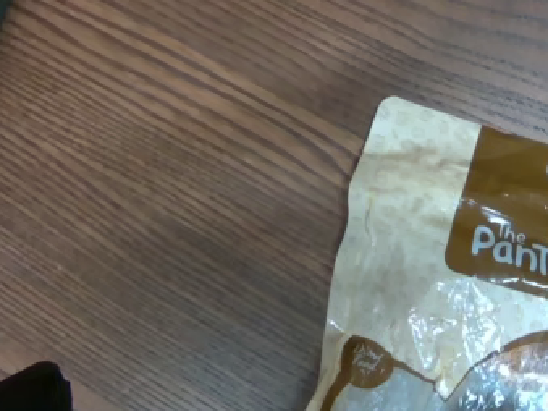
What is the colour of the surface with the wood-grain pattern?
The wood-grain surface is brown.

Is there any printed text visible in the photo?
Yes, printed text is visible.

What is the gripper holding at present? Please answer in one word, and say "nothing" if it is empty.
Nothing

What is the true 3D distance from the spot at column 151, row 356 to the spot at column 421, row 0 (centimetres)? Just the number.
19.7

